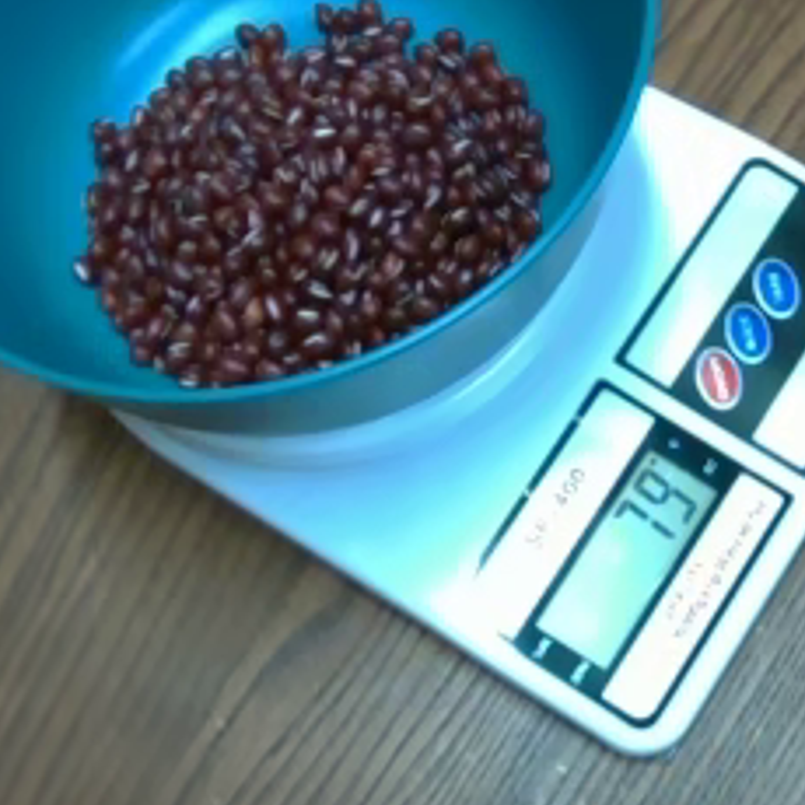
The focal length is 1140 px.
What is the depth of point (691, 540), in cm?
27.5
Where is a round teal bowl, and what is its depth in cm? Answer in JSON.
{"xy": [19, 29], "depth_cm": 26.7}
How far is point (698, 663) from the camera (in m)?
0.269
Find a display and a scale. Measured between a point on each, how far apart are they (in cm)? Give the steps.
Display: pixel (656, 516), depth ≈ 27.6 cm
Scale: pixel (568, 509), depth ≈ 27.6 cm
Offset in the image plane ≈ 2.1 cm
Depth offset = 27.6 - 27.6 = 0.0 cm
Total distance = √(offset in the image plane² + depth offset²) = √(2.1² + 0.0²) = 2.1 cm
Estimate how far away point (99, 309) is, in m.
0.274
